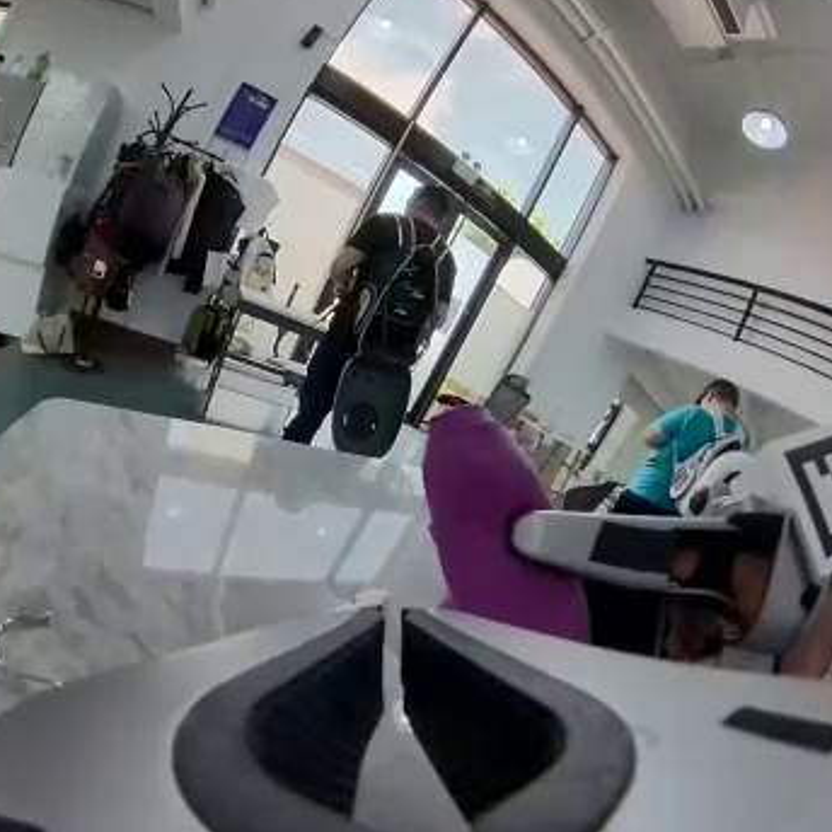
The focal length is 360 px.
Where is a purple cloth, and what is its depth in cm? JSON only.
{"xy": [482, 484], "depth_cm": 18.7}
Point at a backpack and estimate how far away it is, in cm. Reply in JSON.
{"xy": [397, 298], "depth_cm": 137.5}
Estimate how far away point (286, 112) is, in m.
2.227
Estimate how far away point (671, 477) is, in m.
1.629
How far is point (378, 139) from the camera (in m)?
2.835
